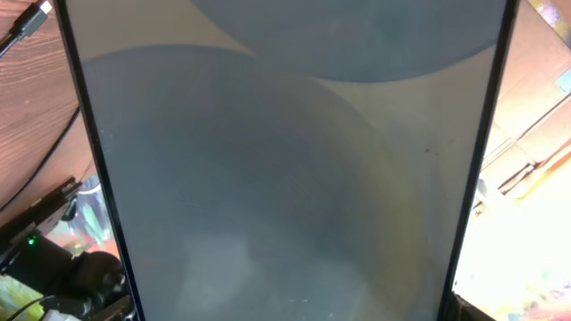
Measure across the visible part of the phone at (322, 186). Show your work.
Actual size: about 7.3 cm
Endpoints: (103, 186), (474, 186)
Apparent size = 474 - 103 = 371 px
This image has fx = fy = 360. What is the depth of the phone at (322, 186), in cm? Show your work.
Distance from the camera = focal length * actual size / apparent size = 360 * 7.3 / 371 = 7.1 cm
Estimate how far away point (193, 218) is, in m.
0.07
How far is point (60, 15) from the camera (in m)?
0.06
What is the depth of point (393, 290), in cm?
8.2
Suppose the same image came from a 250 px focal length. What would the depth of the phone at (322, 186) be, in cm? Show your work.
Distance from the camera = focal length * actual size / apparent size = 250 * 7.3 / 371 = 4.9 cm
